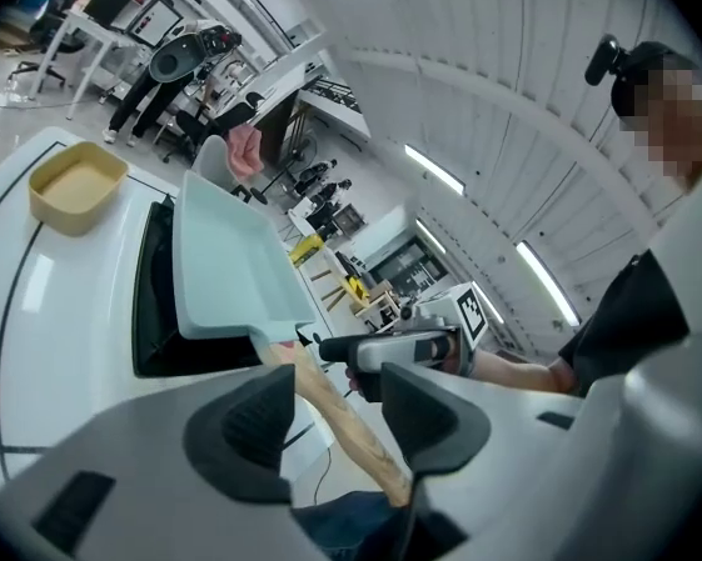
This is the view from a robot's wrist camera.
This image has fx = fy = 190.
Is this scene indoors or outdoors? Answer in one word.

Indoors

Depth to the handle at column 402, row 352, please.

0.14 meters

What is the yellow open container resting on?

The white table

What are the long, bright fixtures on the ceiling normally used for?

They are used to light up the room.

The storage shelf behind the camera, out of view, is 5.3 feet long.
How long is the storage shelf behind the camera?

The storage shelf is 5.3 feet long.

